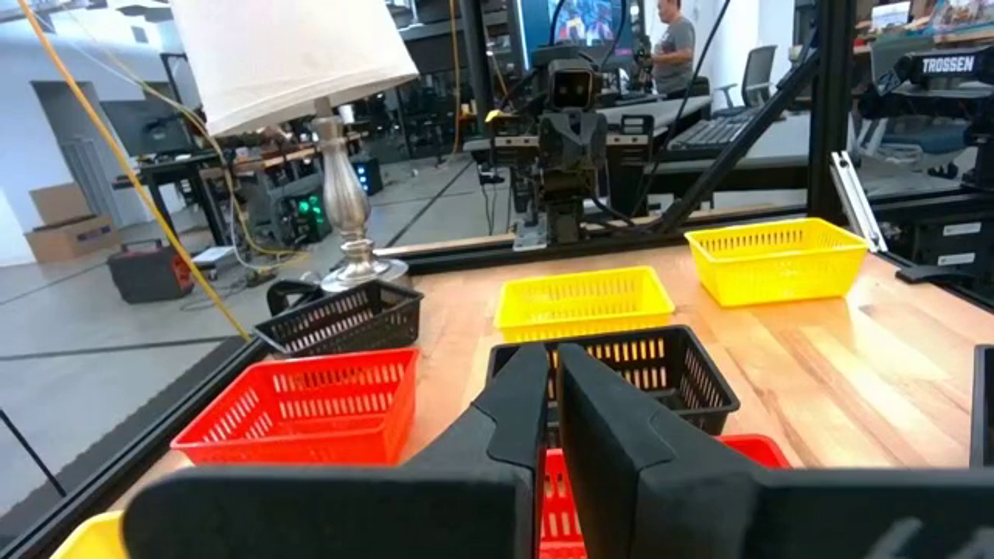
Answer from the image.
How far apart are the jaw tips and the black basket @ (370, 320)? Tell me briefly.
The gap from the gripper tips to the black basket @ (370, 320) is around 427 mm.
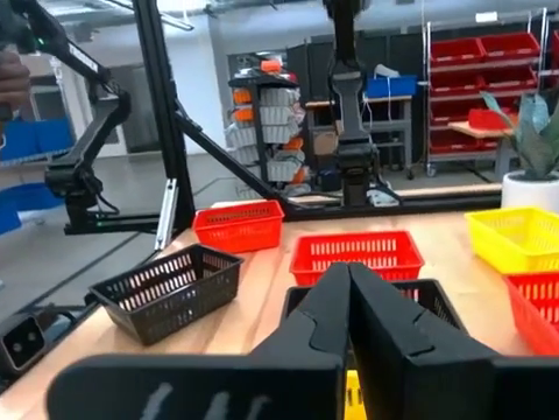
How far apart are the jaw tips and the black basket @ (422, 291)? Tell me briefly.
The gap from the gripper tips to the black basket @ (422, 291) is around 294 mm.
